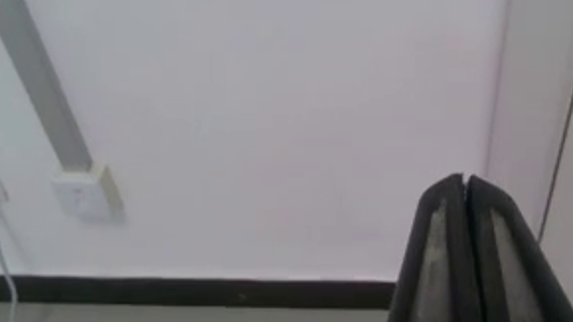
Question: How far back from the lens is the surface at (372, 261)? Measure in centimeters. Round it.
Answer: I'd say 99 cm.

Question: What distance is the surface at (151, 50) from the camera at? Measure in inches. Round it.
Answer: That's 32 in.

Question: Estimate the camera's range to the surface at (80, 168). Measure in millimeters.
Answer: 927 mm.

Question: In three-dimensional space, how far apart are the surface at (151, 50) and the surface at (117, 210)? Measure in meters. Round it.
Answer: About 0.28 m.

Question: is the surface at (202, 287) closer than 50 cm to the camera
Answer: nope

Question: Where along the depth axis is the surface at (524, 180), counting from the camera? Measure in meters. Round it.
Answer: I'd estimate 0.56 m.

